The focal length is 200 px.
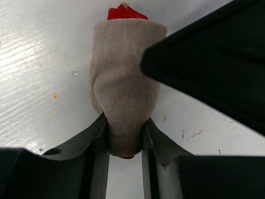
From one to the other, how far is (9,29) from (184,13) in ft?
0.429

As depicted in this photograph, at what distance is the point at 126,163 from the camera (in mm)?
179

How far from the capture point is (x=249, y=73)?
0.073m

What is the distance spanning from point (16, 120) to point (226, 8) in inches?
5.79

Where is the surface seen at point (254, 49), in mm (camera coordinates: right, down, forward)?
(44, -18, 70)

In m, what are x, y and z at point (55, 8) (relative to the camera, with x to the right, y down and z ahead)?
(-0.053, -0.062, 0.133)

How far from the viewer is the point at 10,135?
14.5 cm

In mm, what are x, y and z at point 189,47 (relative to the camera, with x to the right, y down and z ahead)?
(24, -22, 81)

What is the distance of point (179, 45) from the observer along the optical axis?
0.272 feet

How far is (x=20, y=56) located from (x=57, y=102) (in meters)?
0.040

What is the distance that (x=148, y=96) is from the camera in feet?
0.384

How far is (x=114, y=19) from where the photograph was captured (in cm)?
11.6

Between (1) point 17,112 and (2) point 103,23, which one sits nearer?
(2) point 103,23

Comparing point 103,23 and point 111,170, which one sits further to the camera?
point 111,170

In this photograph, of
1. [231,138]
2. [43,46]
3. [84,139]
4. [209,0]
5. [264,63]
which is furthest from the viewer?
[231,138]

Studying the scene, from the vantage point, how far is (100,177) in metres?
0.097

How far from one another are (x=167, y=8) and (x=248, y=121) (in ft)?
0.389

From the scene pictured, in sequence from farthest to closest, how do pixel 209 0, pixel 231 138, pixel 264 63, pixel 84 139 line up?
pixel 231 138 → pixel 209 0 → pixel 84 139 → pixel 264 63

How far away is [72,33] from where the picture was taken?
14.0cm

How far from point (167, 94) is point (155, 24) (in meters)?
0.077

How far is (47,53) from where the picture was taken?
0.138 m

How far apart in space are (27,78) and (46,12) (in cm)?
4.7

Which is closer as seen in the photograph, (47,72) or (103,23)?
(103,23)
